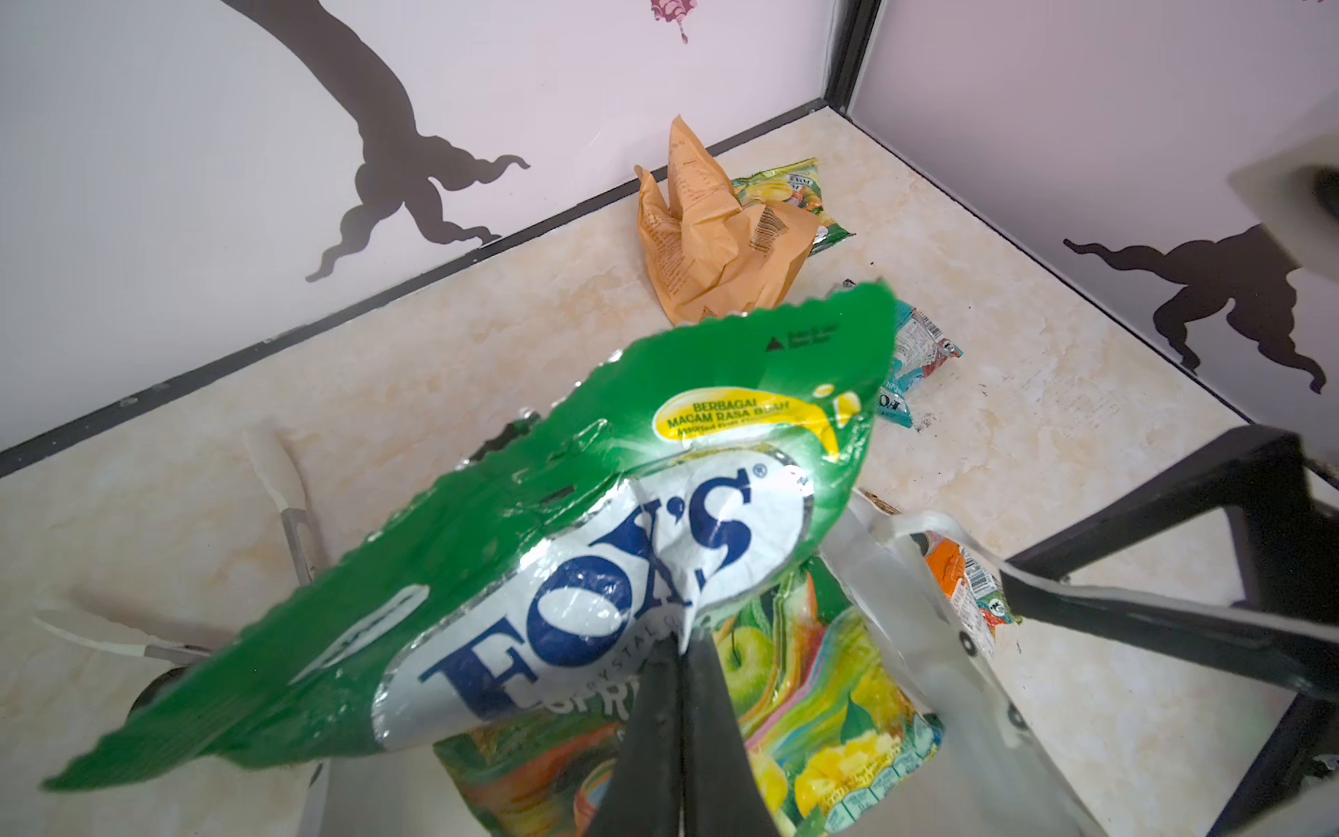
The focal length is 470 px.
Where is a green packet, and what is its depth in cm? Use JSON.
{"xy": [681, 478], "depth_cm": 8.8}
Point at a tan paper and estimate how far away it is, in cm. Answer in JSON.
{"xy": [727, 254], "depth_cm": 45.8}
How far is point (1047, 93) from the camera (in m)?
0.516
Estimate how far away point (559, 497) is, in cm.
8.5
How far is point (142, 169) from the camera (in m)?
0.362
